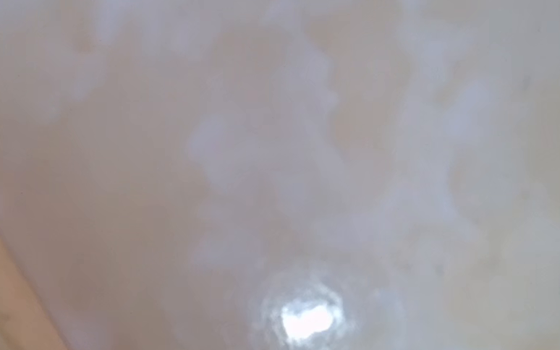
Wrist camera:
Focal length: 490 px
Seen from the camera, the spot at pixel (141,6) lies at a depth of 0.08 metres.
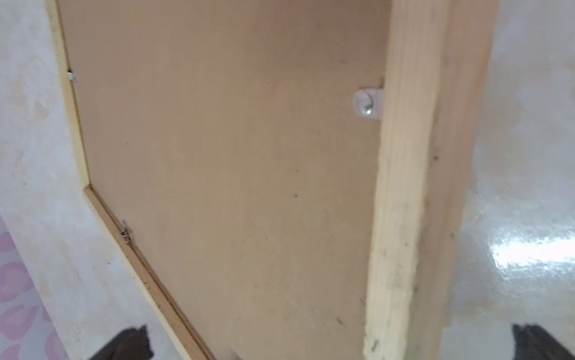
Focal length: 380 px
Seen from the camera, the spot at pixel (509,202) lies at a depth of 0.22 metres.
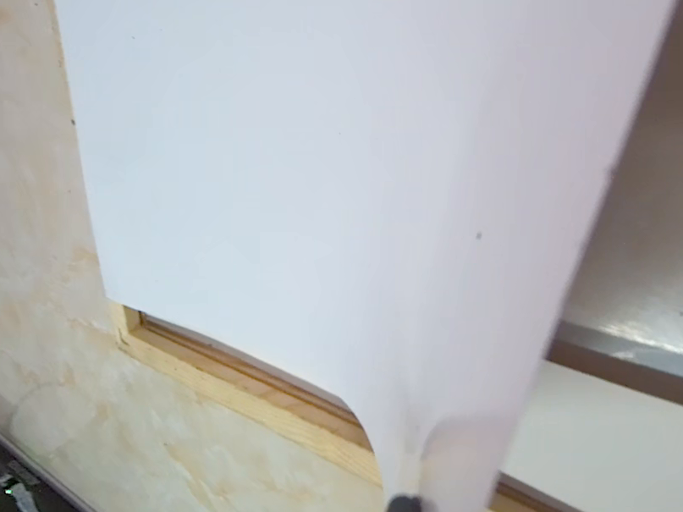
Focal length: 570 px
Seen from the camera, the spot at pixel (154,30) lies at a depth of 0.22 metres.
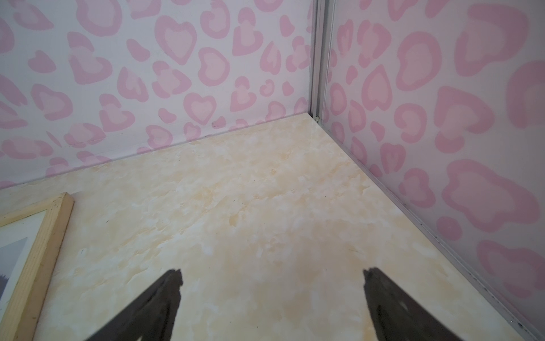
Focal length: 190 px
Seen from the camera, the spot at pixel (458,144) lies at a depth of 0.25 metres.
